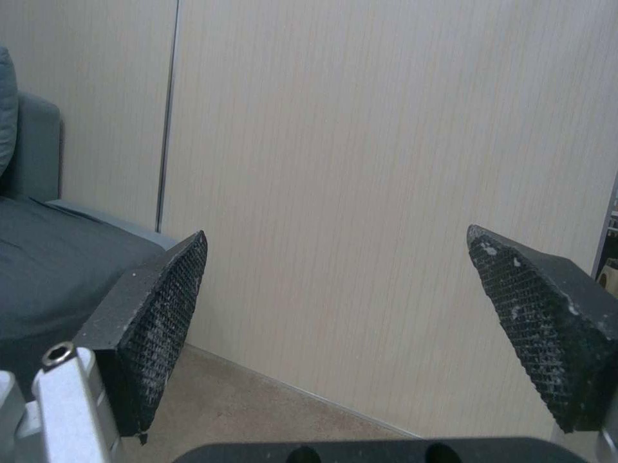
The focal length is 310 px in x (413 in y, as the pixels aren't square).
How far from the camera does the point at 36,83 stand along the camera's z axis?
113.7cm

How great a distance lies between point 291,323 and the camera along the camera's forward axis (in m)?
1.039

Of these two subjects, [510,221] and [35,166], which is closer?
[510,221]

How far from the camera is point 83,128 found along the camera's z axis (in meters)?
1.121

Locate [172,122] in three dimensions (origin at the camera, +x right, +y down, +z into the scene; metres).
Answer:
(-0.458, -0.281, 1.046)

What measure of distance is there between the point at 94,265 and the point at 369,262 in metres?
0.739

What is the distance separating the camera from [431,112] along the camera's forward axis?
87.1 cm

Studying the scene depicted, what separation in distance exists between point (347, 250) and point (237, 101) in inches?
19.48

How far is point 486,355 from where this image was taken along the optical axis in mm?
915

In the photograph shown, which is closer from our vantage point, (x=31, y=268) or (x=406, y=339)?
(x=31, y=268)

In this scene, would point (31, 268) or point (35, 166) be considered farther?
point (35, 166)

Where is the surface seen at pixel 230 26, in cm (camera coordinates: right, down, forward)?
(-24.2, -48.5, 96.6)

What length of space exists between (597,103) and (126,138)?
54.73 inches

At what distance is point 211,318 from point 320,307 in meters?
0.392

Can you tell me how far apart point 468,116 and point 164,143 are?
0.954 m

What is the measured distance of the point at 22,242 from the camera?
77.7 cm

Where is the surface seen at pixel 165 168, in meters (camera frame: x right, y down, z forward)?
(-0.494, -0.170, 1.072)

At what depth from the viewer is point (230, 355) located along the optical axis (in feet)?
3.602

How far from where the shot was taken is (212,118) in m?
1.015

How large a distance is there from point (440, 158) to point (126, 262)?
2.905 ft

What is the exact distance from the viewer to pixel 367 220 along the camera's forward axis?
94.6 centimetres
